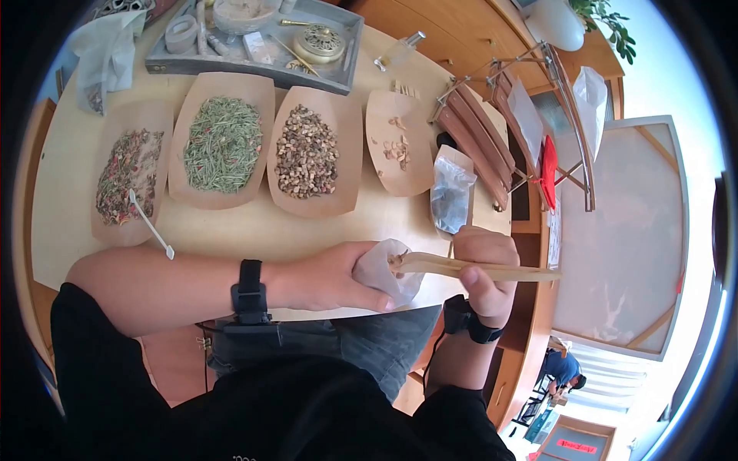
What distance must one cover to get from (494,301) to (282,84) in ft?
1.18

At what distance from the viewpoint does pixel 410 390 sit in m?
0.49

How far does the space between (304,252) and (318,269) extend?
0.07 meters

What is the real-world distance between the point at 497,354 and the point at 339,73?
106.5 centimetres

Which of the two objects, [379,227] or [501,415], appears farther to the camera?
[501,415]

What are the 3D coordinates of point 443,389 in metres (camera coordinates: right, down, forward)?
(0.128, 0.283, 0.336)

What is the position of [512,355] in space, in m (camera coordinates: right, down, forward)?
(0.566, 0.506, 0.726)

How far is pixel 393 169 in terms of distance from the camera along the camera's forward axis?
365mm

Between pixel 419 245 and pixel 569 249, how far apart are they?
974 millimetres

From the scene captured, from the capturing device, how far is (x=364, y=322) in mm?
551

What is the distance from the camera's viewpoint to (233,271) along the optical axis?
20.5cm

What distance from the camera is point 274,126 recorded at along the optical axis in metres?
0.24

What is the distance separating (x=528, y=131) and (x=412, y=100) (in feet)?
0.70

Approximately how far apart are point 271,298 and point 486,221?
49.1 cm

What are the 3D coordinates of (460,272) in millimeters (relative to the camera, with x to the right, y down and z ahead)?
(80, 38, 199)

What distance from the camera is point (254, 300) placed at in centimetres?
20.4

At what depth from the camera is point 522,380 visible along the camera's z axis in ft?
2.32

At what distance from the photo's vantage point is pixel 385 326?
1.846 ft

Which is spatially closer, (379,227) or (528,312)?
(379,227)

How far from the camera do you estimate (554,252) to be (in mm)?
727
